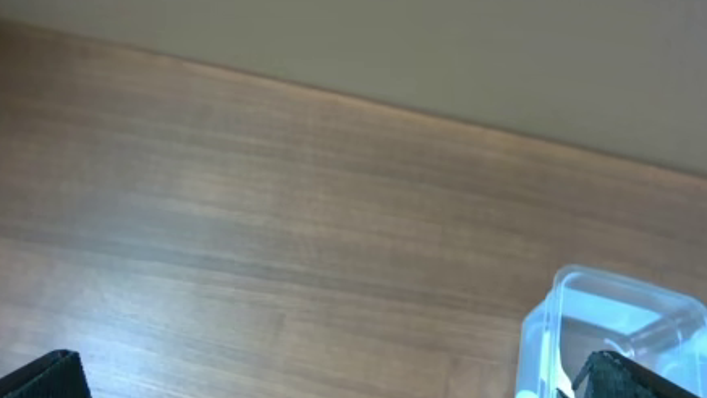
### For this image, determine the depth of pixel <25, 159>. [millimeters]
Its depth is about 573 millimeters.

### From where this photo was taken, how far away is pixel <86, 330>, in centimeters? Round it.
The depth is 49 centimeters.

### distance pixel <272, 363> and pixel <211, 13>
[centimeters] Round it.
They're about 38 centimeters apart.

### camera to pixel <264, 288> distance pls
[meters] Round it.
Its depth is about 0.52 meters.

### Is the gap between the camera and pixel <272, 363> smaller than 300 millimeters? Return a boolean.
false

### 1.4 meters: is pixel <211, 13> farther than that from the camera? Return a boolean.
false

